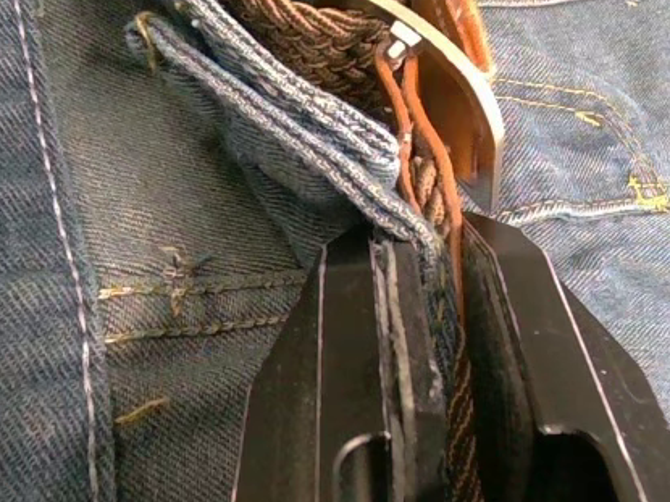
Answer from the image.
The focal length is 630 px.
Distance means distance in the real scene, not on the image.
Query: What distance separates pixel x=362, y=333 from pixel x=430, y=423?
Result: roughly 12 mm
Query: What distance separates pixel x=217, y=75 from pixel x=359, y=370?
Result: roughly 48 mm
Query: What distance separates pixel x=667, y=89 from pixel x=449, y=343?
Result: roughly 117 mm
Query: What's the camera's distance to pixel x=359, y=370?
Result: roughly 65 mm
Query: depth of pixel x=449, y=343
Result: roughly 83 mm
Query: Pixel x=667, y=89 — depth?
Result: roughly 159 mm
